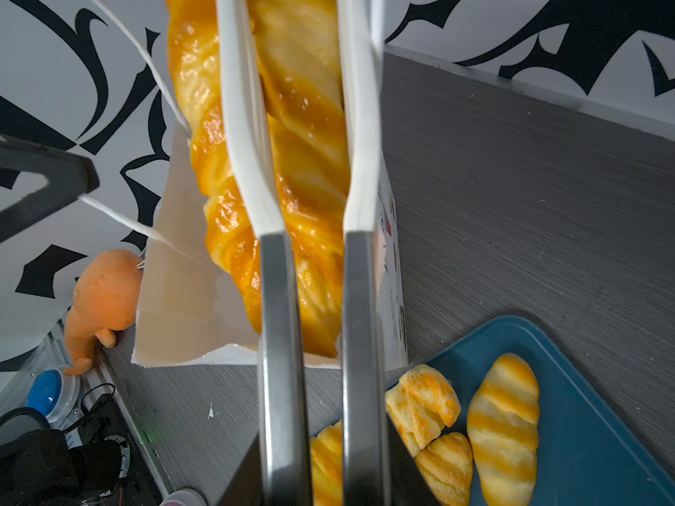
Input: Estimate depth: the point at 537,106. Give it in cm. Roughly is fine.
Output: 39 cm
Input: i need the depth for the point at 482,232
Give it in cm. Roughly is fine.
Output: 36 cm
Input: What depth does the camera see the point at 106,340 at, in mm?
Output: 474 mm
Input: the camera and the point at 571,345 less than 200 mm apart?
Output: no
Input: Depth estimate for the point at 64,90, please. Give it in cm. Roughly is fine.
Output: 40 cm
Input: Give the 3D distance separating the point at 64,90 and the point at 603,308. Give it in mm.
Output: 741 mm
